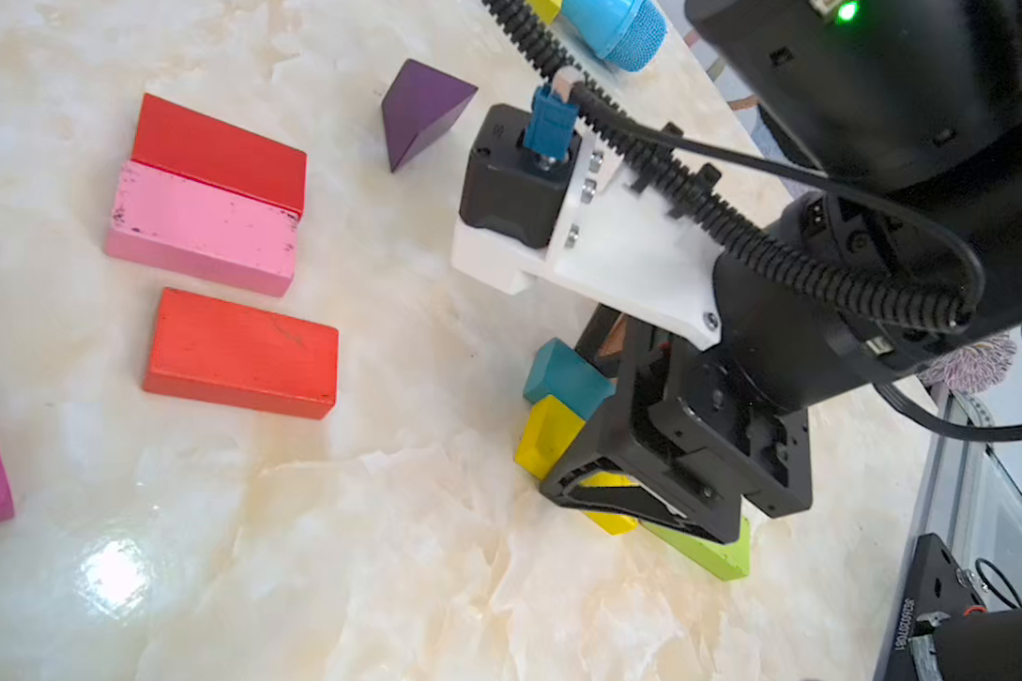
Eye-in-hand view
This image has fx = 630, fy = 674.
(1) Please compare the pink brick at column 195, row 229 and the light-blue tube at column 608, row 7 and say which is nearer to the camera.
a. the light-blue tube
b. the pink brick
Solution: b
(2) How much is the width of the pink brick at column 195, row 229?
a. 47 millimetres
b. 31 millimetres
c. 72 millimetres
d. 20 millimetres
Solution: b
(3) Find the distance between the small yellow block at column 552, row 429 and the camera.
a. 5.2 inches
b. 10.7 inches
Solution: b
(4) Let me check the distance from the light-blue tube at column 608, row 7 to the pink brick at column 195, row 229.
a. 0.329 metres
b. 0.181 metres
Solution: a
